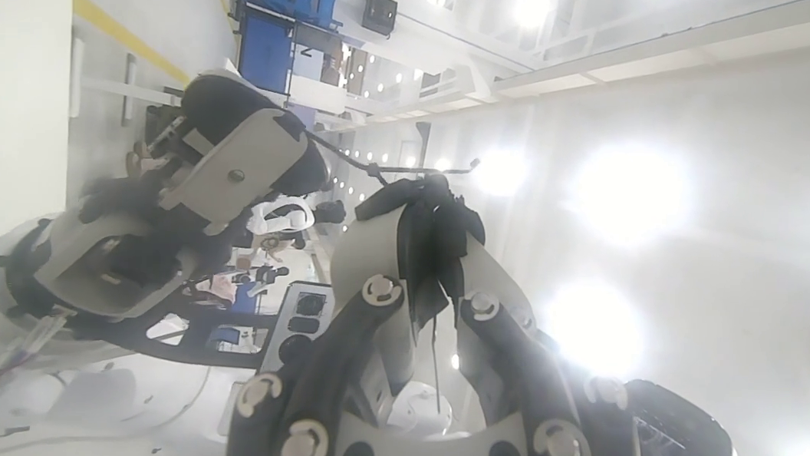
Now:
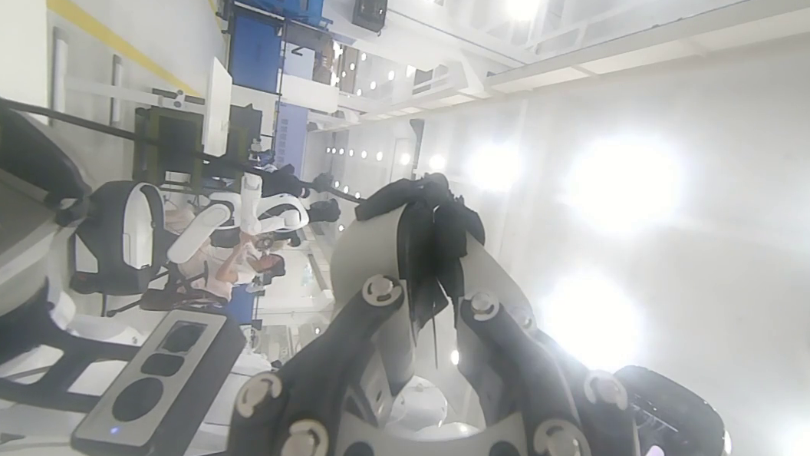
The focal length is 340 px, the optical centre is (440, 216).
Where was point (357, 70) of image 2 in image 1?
[364, 72]
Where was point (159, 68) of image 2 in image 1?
[172, 67]
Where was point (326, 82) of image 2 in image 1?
[334, 83]
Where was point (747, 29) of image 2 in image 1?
[757, 40]
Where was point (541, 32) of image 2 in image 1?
[550, 38]
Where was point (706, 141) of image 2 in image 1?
[713, 151]
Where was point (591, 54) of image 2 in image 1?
[599, 61]
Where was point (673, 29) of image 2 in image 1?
[683, 38]
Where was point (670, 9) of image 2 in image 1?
[679, 18]
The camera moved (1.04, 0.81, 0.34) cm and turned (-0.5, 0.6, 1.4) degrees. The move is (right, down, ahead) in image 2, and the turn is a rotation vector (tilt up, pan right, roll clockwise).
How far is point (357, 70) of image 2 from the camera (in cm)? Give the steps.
In image 1: (364, 72)
Lens distortion: small
Corrected for the turn = (364, 72) rotated by (0.5, -0.6, -1.4) degrees = (356, 70)
Parallax in x = 356 - 357 = -1 px, too small to triangulate
Depth by eye ≈ 847.8 cm
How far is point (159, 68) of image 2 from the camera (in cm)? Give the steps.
In image 1: (172, 67)
Lens distortion: small
Corrected for the turn = (172, 67) rotated by (0.5, -0.6, -1.4) degrees = (161, 69)
Parallax in x = 161 - 159 = 2 px, too small to triangulate
Depth by eye ≈ 307.1 cm
